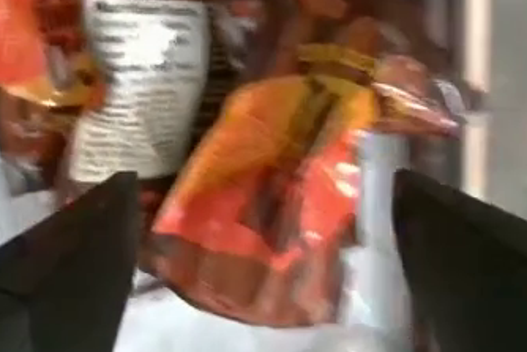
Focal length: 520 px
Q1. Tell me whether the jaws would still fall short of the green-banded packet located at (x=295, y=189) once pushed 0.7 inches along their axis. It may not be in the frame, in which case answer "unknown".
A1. unknown

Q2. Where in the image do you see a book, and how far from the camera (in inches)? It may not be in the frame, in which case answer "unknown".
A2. unknown

